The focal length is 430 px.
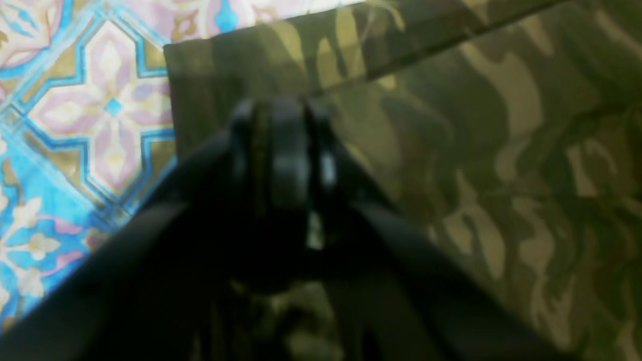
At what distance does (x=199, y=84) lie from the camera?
0.705ft

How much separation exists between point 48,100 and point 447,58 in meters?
0.206

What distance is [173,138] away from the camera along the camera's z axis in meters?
0.213

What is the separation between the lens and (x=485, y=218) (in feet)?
0.702

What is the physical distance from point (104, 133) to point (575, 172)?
238mm

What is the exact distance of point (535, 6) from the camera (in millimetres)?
229

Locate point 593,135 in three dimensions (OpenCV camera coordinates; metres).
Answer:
(0.134, -0.023, 0.223)

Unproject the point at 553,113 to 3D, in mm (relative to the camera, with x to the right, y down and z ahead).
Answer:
(113, -34, 218)

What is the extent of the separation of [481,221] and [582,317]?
0.210ft

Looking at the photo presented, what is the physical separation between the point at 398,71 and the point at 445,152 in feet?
0.153

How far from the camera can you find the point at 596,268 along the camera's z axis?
0.217 metres

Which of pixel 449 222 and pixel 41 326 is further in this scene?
pixel 449 222

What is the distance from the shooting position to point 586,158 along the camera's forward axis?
0.223m

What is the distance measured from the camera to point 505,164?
21.7 cm

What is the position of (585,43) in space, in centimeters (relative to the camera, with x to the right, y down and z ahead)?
(13.2, -6.9, 22.2)

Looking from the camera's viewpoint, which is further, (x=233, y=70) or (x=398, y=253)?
(x=233, y=70)

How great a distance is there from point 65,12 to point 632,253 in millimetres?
309

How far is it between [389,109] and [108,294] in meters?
0.175

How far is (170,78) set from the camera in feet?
0.702

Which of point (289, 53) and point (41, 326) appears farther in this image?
point (289, 53)

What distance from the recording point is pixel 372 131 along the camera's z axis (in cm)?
21.0
